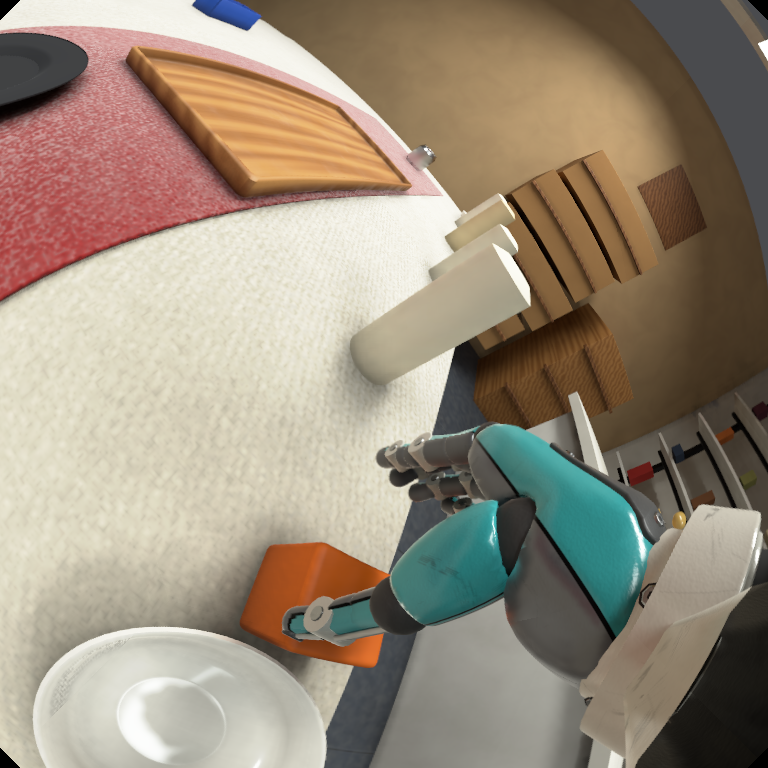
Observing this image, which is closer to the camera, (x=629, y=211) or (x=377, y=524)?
(x=377, y=524)

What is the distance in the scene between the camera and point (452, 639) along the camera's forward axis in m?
0.96

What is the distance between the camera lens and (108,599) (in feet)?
0.24

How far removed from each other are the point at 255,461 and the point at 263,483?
0.043 ft

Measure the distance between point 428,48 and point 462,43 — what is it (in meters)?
0.30

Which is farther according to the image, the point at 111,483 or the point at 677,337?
the point at 677,337

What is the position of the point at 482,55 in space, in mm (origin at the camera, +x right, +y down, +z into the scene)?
(830, -2769, 1563)

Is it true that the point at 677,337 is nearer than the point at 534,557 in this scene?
No

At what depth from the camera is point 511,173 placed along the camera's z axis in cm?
214.2

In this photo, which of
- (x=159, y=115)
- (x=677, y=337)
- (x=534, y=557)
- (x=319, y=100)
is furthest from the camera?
(x=677, y=337)

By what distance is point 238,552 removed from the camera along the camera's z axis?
0.13 meters

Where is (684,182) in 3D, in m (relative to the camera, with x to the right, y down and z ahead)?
(2.687, -1.801, 1.509)

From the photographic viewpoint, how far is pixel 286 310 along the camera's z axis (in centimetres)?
23.1

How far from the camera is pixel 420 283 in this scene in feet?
1.57

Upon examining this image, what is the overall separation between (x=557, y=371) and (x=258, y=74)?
2.45m

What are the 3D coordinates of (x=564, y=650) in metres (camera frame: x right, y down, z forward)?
(0.026, 0.039, 0.030)

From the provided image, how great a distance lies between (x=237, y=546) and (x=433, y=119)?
3077mm

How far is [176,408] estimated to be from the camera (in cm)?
13.9

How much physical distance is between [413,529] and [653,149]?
11.444ft

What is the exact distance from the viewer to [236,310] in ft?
0.64

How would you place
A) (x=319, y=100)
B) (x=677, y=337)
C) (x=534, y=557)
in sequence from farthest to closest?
(x=677, y=337)
(x=319, y=100)
(x=534, y=557)

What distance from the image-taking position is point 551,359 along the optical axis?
7.264ft

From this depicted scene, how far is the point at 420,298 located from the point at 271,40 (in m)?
1.52
